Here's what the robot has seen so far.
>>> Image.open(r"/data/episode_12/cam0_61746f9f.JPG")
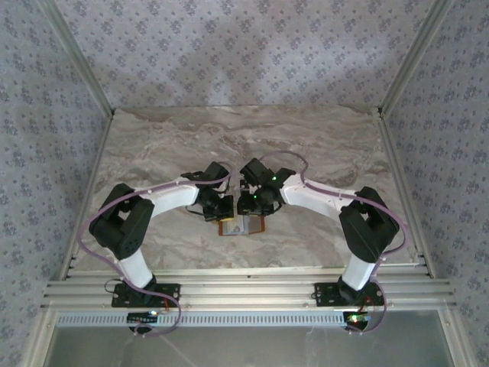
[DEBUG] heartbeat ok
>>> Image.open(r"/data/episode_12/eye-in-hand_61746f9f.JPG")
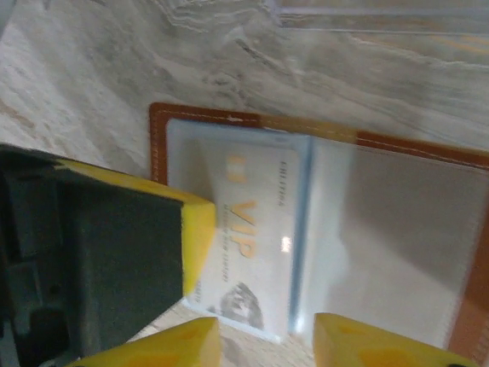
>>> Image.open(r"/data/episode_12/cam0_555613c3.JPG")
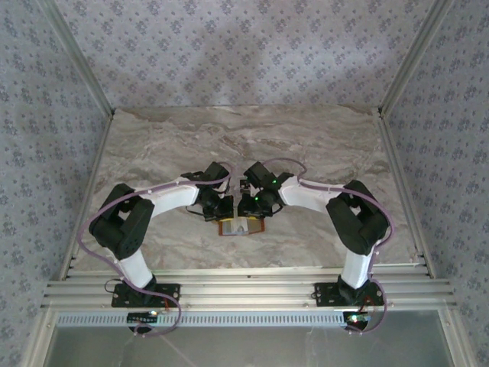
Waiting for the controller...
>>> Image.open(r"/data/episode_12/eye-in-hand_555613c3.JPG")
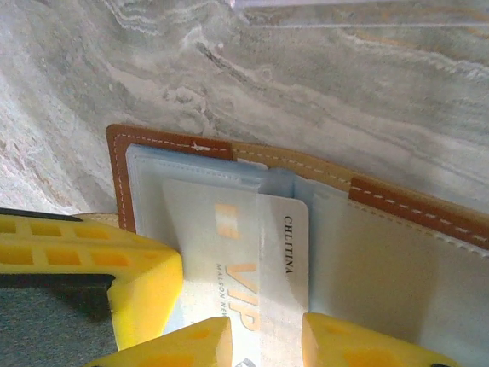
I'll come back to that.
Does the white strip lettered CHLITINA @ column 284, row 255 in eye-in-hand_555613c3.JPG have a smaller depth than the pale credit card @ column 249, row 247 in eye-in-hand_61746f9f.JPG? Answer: yes
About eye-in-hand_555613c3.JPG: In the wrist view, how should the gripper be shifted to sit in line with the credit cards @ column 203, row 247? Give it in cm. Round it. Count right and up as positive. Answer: -2, +1
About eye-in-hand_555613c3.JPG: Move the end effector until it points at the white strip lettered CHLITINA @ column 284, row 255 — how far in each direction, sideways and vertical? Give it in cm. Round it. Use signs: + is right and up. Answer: +0, +2
